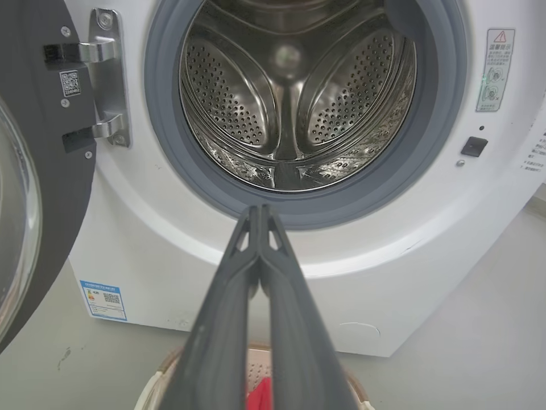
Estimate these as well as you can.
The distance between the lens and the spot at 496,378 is 0.616 meters.
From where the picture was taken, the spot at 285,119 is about 0.706 meters away.
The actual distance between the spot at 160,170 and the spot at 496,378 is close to 0.809 meters.
